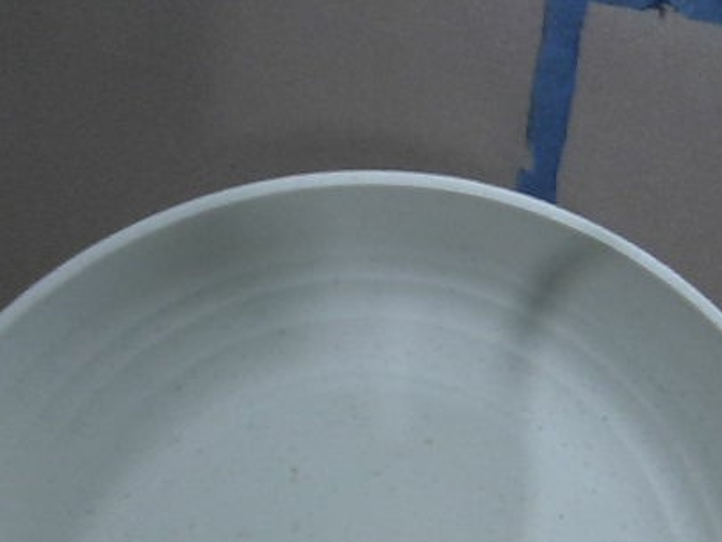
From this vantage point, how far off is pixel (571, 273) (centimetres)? ~17.5 cm
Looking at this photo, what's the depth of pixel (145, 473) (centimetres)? ~18.4 cm
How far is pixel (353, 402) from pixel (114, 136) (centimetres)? ~8.2 cm
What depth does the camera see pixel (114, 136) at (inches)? ~7.6 in
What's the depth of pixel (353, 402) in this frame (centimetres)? ~18.7 cm
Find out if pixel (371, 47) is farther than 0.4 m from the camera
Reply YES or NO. NO
